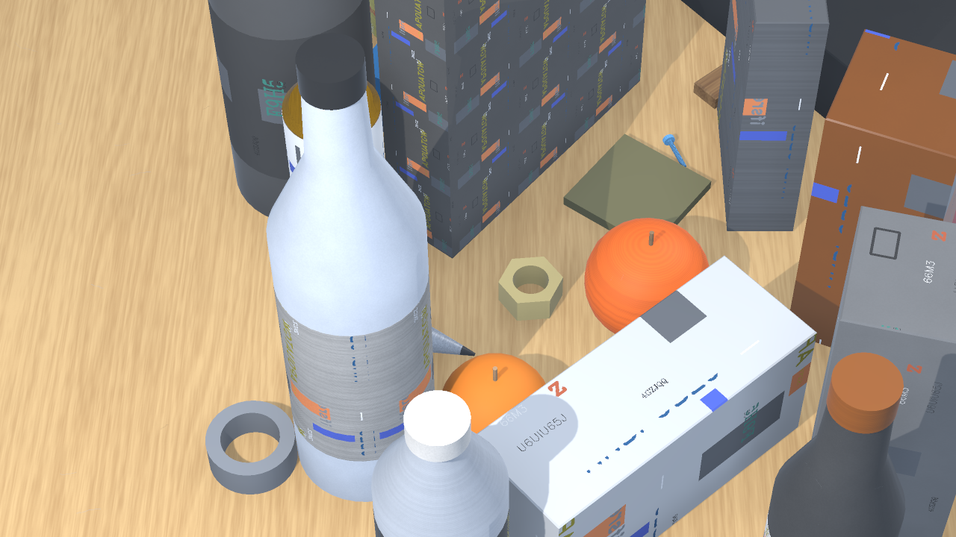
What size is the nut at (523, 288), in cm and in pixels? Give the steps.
True span ≈ 3.6 cm
Opposite edges: (498, 288), (562, 288)
Span in the image = 562 - 498 = 64 px
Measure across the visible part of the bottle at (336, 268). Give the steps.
True span ≈ 7.4 cm
Opposite edges: (273, 277), (427, 256)
Span in the image = √((427 - 273)² + (277 - 256)²) = 155 px
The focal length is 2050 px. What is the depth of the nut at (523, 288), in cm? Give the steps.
Depth = focal length × true span / span in the image = 2050 × 3.6 / 64 = 115.3 cm
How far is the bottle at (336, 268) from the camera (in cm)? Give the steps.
Depth = focal length × true span / span in the image = 2050 × 7.4 / 155 = 97.9 cm
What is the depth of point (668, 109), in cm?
126.5
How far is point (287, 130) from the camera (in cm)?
109.0
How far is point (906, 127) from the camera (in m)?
1.01
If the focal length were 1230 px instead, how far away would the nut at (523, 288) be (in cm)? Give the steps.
Depth = focal length × true span / span in the image = 1230 × 3.6 / 64 = 69.2 cm
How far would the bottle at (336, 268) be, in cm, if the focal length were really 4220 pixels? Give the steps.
Depth = focal length × true span / span in the image = 4220 × 7.4 / 155 = 201.5 cm
